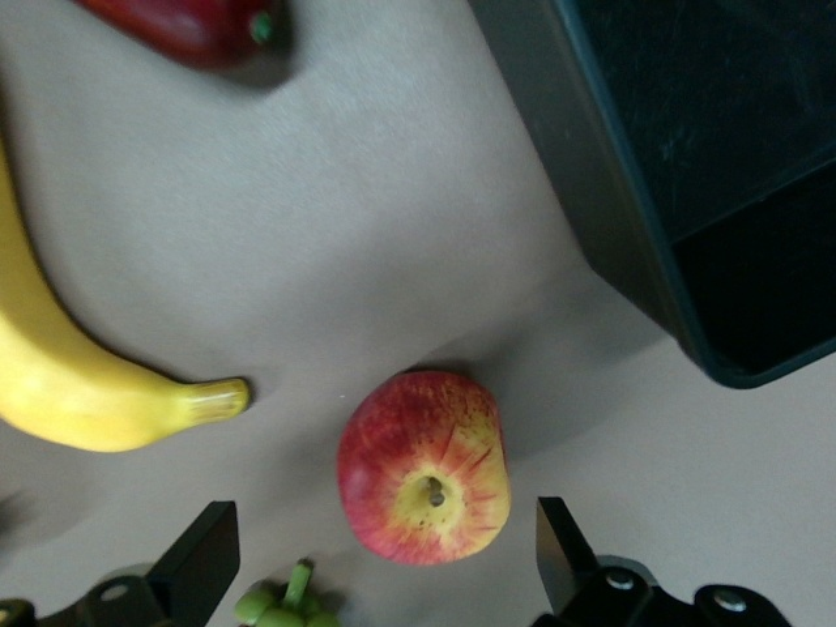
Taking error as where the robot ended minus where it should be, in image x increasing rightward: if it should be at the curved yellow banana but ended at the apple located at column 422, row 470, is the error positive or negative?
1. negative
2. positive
2.

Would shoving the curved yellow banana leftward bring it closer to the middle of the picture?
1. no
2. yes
1.

